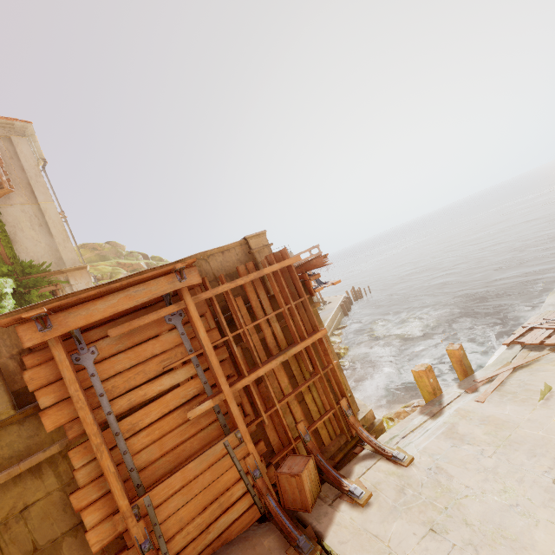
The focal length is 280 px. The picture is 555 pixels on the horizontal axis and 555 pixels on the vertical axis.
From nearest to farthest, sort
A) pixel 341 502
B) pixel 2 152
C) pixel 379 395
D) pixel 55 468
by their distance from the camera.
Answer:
pixel 55 468 < pixel 341 502 < pixel 379 395 < pixel 2 152

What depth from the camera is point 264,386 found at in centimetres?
586

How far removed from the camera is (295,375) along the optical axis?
20.7ft

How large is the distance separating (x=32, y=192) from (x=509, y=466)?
21381 millimetres

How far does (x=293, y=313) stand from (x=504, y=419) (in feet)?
17.0

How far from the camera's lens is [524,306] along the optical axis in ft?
56.7

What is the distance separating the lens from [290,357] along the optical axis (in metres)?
6.34

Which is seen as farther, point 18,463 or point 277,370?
point 277,370

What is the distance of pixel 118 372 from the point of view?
4645mm

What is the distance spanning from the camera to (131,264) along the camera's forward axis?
32.0 meters

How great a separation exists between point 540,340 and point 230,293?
11.0 m

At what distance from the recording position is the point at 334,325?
24375 mm

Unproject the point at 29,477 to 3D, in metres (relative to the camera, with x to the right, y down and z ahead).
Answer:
(-3.58, 2.88, 4.00)

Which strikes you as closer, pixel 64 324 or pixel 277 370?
pixel 64 324

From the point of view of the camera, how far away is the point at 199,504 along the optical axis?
15.1 feet

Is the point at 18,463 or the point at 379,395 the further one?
the point at 379,395

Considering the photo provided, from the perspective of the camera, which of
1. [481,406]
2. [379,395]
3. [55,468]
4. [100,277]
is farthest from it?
[100,277]

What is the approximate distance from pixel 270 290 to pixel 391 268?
54.9 m

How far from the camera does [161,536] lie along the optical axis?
14.0 ft

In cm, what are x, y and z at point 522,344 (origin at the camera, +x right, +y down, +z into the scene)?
(877, 241, 994)

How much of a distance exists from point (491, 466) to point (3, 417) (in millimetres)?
7861

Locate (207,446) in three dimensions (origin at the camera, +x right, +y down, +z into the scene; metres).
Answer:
(-1.28, 3.09, 5.09)

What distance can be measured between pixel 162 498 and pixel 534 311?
64.0ft
